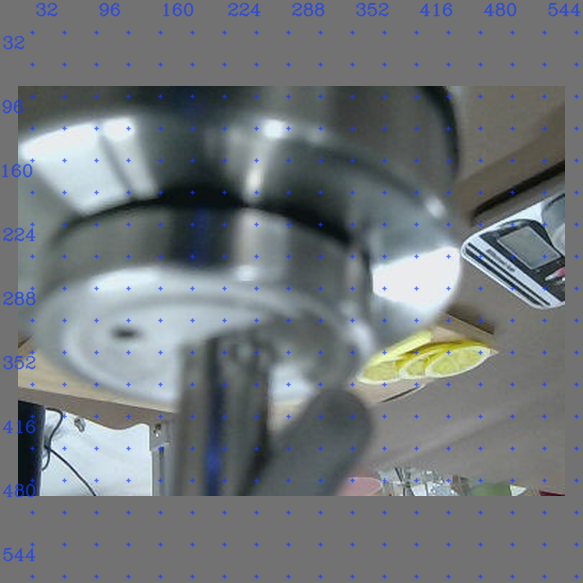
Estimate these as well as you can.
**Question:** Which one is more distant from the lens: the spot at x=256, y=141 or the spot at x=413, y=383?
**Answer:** The spot at x=413, y=383.

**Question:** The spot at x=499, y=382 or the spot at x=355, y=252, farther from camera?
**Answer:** The spot at x=499, y=382.

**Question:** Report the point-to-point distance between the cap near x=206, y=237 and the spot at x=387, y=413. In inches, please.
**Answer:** About 22.6 in.

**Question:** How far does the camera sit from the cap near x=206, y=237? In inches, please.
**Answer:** About 7.6 in.

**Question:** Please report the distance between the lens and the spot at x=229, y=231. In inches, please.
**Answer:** About 7.6 in.

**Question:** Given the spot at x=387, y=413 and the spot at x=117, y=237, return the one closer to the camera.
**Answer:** The spot at x=117, y=237.

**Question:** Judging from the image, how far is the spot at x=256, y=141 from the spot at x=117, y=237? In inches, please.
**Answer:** About 2.2 in.

